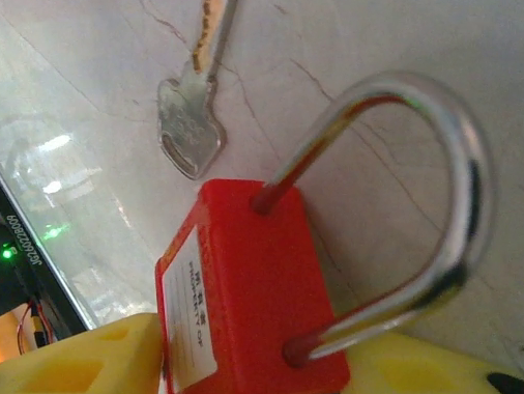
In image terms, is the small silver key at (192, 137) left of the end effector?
yes
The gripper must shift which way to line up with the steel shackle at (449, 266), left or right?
right
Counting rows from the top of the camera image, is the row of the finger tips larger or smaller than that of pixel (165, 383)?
smaller
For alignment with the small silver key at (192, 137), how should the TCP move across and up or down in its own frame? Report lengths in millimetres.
left by 11 mm, up by 37 mm
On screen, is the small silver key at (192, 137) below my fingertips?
no
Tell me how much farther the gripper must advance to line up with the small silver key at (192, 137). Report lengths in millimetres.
28 mm
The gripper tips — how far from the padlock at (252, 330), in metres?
0.03 m
